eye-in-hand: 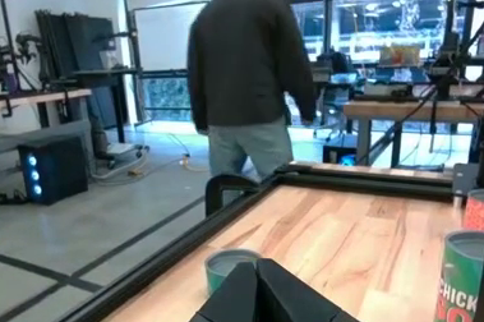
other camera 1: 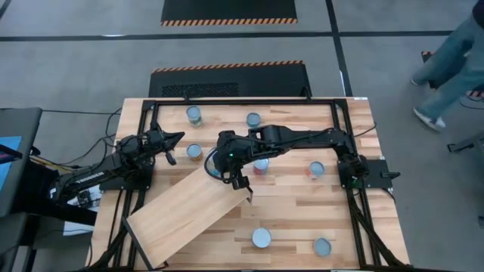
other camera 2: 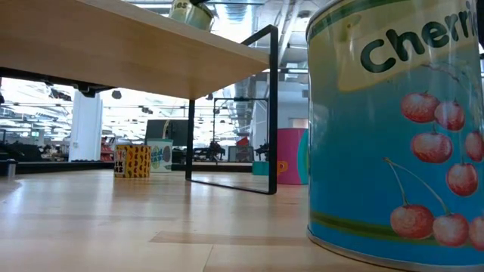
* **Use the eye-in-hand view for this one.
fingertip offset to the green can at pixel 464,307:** 200 millimeters right, 143 millimeters down and 202 millimeters forward
